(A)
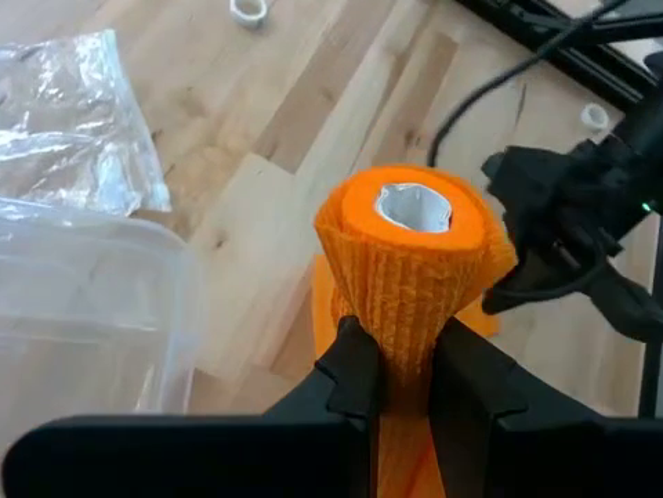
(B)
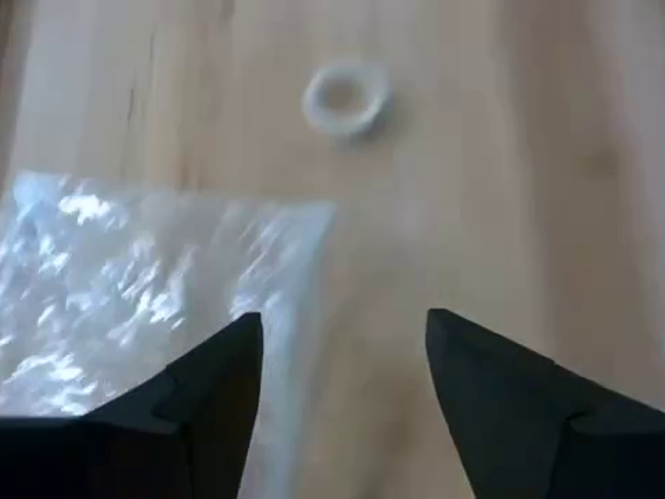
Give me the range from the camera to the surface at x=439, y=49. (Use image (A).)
About 499mm.

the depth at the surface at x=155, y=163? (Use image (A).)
About 369mm.

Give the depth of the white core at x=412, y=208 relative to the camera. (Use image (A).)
About 103mm.

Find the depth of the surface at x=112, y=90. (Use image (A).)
About 380mm.

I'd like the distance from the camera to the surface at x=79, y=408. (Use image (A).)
About 302mm.

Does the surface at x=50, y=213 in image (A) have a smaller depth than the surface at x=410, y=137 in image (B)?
No.

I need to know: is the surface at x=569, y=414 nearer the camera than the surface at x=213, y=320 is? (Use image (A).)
Yes.

